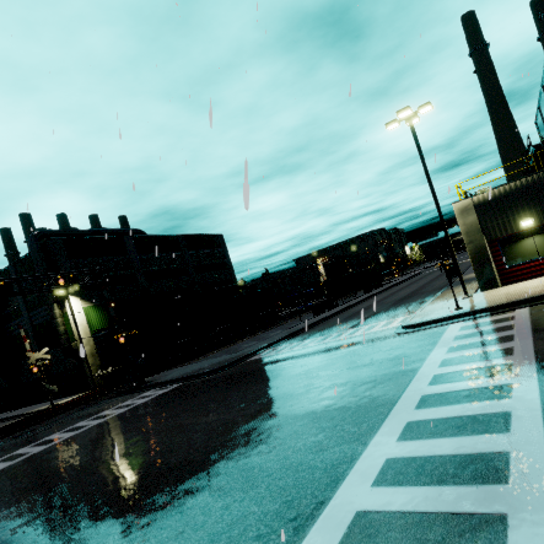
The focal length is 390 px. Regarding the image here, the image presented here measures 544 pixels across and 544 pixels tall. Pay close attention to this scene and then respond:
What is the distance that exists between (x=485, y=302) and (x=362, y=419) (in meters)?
11.0

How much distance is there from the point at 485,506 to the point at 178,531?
4.65 meters

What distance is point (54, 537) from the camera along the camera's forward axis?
7663mm

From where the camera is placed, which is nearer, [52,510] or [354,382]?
[52,510]

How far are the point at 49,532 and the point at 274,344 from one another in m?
21.3

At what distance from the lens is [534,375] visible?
7643mm

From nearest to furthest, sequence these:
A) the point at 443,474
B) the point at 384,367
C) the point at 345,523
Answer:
1. the point at 345,523
2. the point at 443,474
3. the point at 384,367

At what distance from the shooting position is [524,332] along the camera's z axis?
10947 millimetres

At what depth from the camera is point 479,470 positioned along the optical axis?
508 centimetres

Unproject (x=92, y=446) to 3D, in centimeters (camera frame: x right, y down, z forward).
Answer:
(-655, 650, 1469)

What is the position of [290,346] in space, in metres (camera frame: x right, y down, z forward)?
(1.27, 4.93, 25.03)

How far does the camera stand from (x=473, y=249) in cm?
1994

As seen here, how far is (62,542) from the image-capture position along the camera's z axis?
7.33 meters

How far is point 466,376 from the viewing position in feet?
29.3

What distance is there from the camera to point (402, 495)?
5128 millimetres

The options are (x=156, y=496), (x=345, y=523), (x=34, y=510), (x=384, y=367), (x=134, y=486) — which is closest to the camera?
(x=345, y=523)

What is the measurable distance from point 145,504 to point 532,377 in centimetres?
817

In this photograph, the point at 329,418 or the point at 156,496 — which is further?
the point at 329,418

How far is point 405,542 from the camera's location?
4233 mm

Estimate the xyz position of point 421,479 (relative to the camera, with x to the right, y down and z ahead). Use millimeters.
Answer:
(2147, 2980, 5343)

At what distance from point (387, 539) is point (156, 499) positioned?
5225mm

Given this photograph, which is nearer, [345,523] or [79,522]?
[345,523]

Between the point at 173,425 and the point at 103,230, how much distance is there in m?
35.7
